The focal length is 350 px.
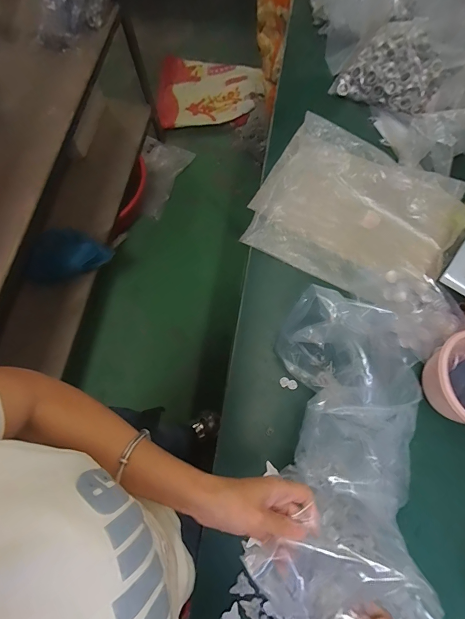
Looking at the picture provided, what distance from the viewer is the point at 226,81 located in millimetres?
1566

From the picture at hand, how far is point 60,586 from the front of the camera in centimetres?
17.8

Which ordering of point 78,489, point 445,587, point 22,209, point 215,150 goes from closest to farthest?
point 78,489 → point 445,587 → point 22,209 → point 215,150

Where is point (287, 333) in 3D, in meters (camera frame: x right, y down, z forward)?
(0.092, 0.041, 0.594)

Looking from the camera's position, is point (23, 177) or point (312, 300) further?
point (23, 177)

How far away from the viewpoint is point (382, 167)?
66.1 centimetres

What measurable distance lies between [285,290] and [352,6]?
63.3 centimetres

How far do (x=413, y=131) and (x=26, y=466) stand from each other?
0.785 m

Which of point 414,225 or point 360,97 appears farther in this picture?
point 360,97

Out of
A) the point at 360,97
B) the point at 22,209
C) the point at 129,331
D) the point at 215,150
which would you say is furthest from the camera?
the point at 215,150

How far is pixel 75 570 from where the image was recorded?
7.36 inches

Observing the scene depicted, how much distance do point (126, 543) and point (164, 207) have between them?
1.374m

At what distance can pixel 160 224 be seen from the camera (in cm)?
142.7

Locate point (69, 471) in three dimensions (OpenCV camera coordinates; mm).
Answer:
(-106, 106, 230)

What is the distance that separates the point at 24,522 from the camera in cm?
18.3

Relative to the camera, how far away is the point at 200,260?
1407 mm

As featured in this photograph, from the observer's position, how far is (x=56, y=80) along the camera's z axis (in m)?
0.914

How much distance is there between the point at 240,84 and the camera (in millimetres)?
1531

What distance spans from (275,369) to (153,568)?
40.5 cm

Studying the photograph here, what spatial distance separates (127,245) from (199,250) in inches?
11.06

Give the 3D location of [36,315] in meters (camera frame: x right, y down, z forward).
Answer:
(-0.617, 0.018, 1.110)

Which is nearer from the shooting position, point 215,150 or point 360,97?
point 360,97

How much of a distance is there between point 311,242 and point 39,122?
2.440 ft
